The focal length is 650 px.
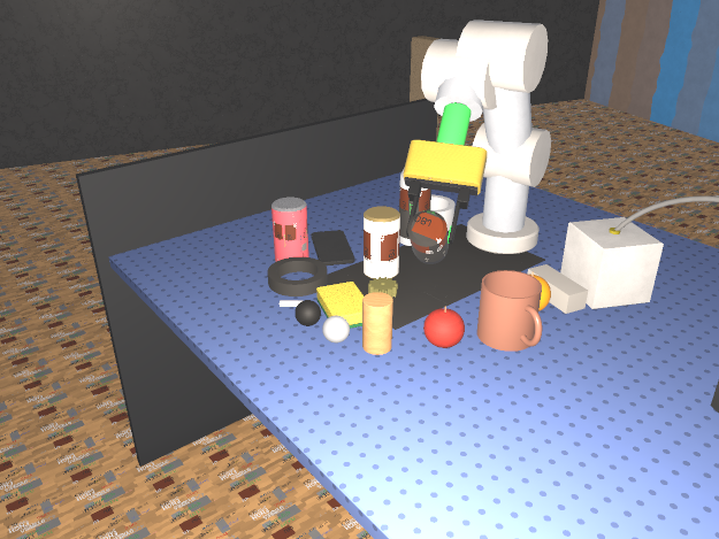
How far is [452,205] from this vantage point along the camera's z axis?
1.379m

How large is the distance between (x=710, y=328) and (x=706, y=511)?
1.340 feet

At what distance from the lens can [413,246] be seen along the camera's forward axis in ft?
3.373

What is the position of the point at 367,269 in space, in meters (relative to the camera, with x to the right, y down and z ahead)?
(0.014, 0.000, 1.187)

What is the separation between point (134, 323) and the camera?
4.743 ft

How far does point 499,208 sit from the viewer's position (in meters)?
1.269

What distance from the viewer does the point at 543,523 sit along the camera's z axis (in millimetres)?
713

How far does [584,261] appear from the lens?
3.639ft

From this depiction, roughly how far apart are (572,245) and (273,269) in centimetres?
52.9

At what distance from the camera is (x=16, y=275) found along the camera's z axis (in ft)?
8.208

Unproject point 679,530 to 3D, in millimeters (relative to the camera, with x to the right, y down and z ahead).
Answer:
(340, 278, 707)

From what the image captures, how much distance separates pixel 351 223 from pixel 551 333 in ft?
1.770

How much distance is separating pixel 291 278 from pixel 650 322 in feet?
2.014

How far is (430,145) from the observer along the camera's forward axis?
1.068m

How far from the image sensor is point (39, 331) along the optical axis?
2148 millimetres

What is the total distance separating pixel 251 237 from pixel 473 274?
47.0 centimetres

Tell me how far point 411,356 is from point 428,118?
0.984m

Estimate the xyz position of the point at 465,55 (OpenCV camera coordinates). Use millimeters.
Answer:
(174, -352, 1076)
